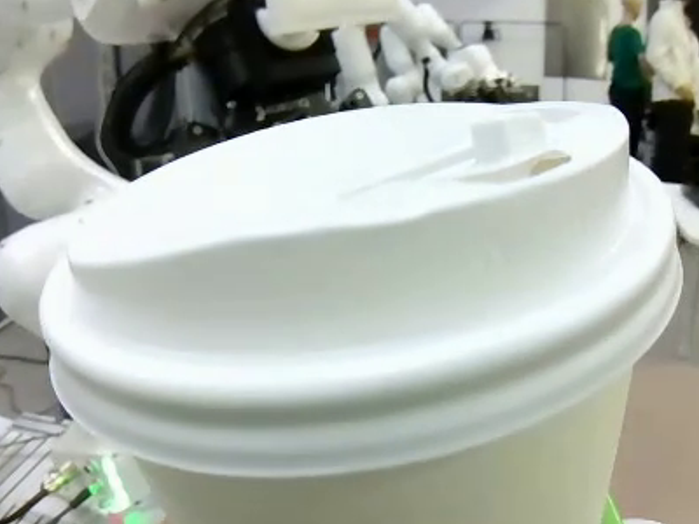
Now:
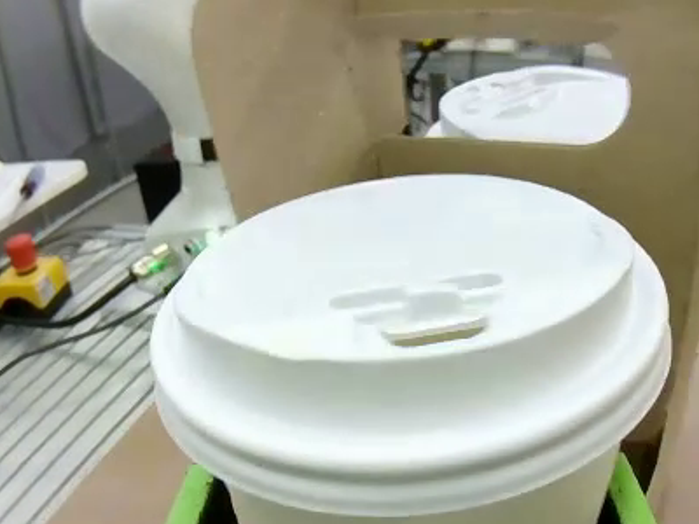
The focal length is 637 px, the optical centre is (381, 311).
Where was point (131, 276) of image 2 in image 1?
[44, 491]
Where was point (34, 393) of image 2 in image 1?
out of view
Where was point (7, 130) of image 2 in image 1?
out of view
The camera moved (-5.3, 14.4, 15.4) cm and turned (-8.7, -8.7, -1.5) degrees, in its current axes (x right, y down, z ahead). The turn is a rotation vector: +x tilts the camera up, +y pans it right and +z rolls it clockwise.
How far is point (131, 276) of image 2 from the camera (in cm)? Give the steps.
In image 1: (44, 491)
Lens distortion: too large to triangulate
Depth by eye ≈ 66.4 cm
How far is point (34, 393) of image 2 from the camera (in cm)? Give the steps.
In image 1: out of view, so can't triangulate
Depth by eye ≈ 60.3 cm
